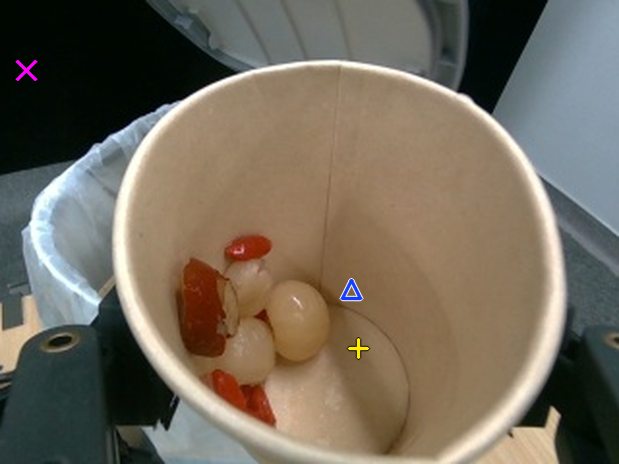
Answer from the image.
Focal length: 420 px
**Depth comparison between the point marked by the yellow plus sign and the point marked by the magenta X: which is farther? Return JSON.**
{"result": "point marked by the magenta X"}

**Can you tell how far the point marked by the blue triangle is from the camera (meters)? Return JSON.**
{"result_m": 0.172}

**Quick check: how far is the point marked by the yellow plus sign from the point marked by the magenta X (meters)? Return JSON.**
{"result_m": 1.190}

